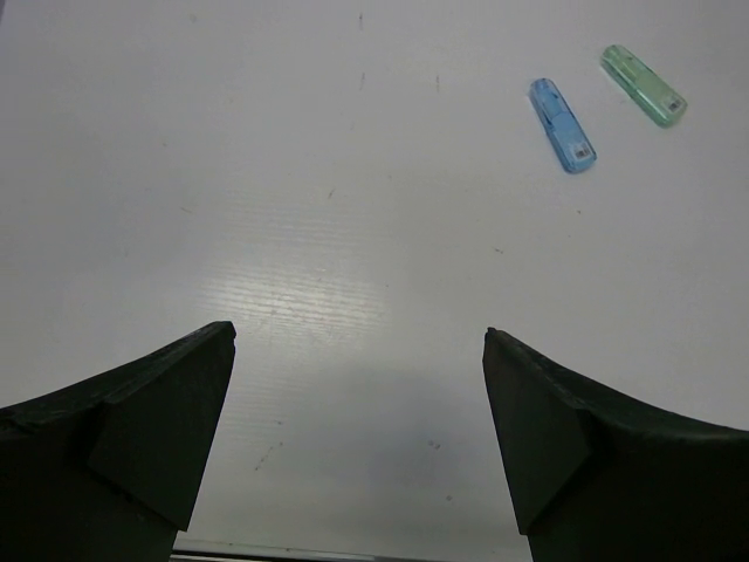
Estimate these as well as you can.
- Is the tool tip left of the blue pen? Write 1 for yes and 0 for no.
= 1
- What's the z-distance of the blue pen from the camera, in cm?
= 37.2
